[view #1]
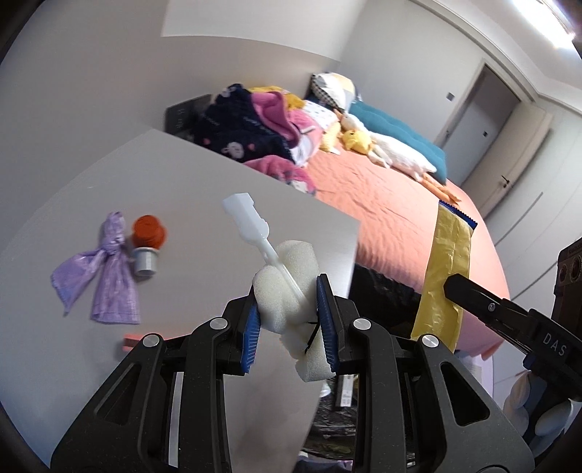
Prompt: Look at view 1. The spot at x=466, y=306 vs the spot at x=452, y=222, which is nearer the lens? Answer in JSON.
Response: {"value": "spot at x=466, y=306"}

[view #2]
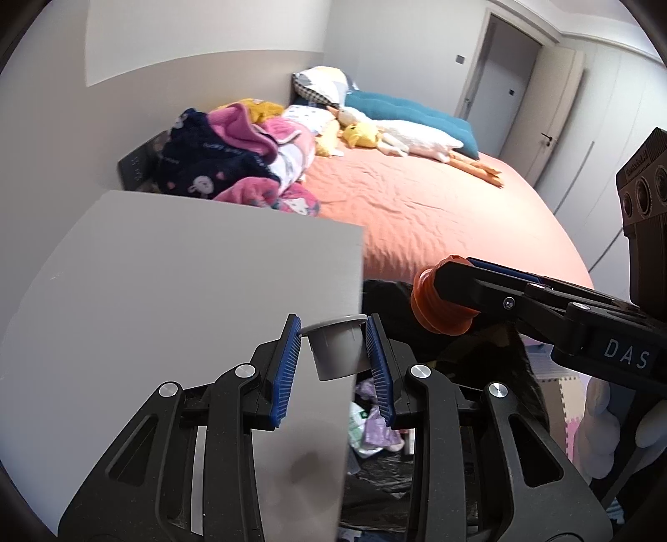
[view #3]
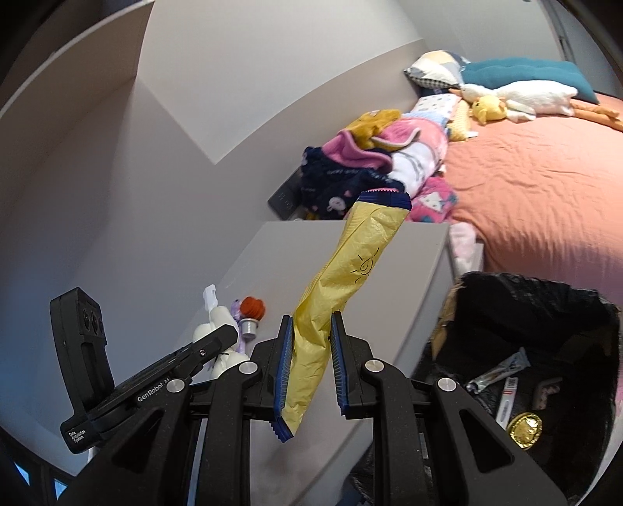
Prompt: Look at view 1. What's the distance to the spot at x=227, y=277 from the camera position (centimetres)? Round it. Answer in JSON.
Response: {"value_cm": 25}

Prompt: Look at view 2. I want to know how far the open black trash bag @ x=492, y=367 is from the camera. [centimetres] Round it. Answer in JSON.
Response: {"value_cm": 42}

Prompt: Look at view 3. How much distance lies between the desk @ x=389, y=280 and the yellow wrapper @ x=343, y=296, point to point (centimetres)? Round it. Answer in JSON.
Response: {"value_cm": 21}

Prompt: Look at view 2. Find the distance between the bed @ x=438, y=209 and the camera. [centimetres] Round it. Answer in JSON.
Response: {"value_cm": 100}

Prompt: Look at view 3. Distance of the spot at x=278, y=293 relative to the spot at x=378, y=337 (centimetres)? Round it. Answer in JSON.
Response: {"value_cm": 22}

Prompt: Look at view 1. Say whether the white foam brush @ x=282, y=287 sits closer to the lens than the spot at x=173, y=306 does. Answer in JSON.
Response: {"value": true}

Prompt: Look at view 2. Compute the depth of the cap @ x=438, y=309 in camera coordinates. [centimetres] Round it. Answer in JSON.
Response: {"value_cm": 13}

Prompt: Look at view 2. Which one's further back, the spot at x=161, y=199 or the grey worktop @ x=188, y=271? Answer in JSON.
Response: {"value": "spot at x=161, y=199"}

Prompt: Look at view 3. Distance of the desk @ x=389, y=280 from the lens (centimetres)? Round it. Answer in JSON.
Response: {"value_cm": 31}

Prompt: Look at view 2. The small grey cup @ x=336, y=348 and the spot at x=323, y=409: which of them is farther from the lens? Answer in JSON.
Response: {"value": "spot at x=323, y=409"}

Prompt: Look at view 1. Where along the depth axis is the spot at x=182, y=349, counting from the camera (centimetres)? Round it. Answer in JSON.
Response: {"value_cm": 7}

